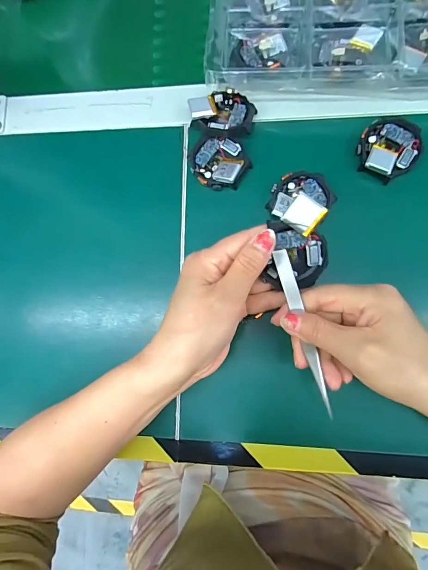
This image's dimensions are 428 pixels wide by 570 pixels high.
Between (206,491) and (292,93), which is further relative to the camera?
(206,491)

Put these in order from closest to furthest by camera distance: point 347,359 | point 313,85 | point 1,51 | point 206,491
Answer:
point 347,359 → point 313,85 → point 206,491 → point 1,51

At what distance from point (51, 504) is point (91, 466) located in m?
0.044

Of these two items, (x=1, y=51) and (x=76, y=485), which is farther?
(x=1, y=51)

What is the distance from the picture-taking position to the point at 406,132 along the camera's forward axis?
29.2cm

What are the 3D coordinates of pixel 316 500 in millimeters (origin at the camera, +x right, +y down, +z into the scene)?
(113, 239, 383)

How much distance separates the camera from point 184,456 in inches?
11.43

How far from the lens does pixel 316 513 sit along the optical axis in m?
0.366

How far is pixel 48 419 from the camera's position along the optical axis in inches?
10.04

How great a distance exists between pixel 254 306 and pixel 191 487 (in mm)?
266

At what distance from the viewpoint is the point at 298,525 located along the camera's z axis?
348mm

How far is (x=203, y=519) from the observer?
34.4cm

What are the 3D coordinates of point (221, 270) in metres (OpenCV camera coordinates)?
(0.005, -0.010, 0.234)

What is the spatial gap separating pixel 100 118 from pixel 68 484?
1.062ft

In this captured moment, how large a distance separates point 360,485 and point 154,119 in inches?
18.99

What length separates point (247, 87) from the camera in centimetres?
31.4

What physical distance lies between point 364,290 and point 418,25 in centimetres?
25.3

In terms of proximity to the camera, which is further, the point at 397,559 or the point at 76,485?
the point at 397,559

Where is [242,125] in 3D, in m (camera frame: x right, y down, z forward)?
(0.025, -0.138, 0.299)

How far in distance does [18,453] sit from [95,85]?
19.23 inches

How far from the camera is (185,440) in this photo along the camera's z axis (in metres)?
0.293

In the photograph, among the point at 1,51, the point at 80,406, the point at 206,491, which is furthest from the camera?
the point at 1,51

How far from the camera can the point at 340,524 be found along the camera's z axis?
36.2cm
